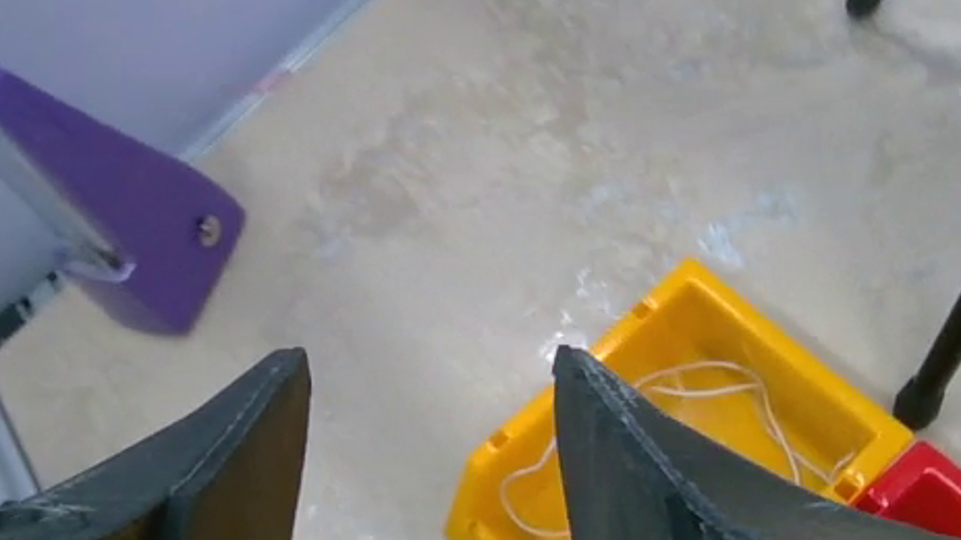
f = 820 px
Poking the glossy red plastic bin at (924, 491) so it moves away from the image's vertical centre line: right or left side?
Left

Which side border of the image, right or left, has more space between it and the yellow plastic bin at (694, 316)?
Left

